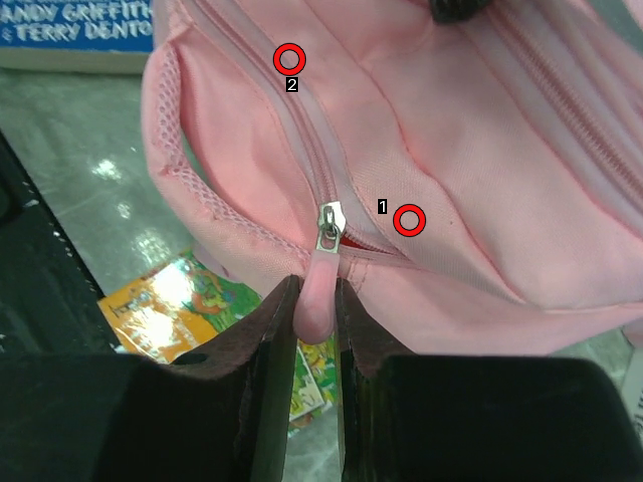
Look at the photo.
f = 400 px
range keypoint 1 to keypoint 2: 0.066 m
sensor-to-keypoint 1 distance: 0.131 m
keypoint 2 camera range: 0.130 m
